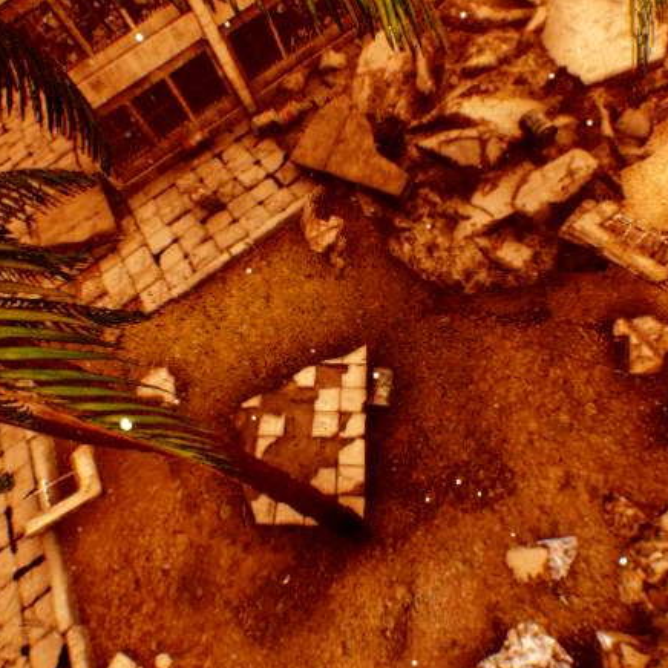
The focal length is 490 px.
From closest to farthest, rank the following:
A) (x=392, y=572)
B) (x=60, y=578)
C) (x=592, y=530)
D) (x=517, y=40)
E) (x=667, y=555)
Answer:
(x=667, y=555) < (x=592, y=530) < (x=392, y=572) < (x=60, y=578) < (x=517, y=40)

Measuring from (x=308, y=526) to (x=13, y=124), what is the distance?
23022 millimetres

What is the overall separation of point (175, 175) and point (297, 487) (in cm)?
1231

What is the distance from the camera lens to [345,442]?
10.0 meters

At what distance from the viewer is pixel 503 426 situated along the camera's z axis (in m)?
9.37

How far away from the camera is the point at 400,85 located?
44.6 feet

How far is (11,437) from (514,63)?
1678 cm

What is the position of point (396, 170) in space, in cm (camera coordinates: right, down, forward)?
(151, -399, 1178)

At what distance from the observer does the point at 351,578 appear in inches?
350

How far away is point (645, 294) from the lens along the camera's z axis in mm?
9542

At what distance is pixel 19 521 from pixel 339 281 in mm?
9654

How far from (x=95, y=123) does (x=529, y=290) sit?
9151 mm

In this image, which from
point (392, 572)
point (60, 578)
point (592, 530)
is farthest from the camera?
point (60, 578)

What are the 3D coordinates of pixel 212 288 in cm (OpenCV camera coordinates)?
(-324, -123, 1301)

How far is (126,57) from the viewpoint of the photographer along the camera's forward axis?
13.4 meters

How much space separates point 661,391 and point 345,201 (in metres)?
8.39

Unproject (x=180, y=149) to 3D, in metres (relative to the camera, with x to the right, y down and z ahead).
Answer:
(-5.06, -6.09, 15.91)

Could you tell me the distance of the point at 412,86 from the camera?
13.5 metres

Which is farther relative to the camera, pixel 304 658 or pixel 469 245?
pixel 469 245

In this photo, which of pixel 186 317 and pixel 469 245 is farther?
pixel 186 317

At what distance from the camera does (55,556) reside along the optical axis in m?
11.1

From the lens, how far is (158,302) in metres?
13.1

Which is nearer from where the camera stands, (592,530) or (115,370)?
(592,530)
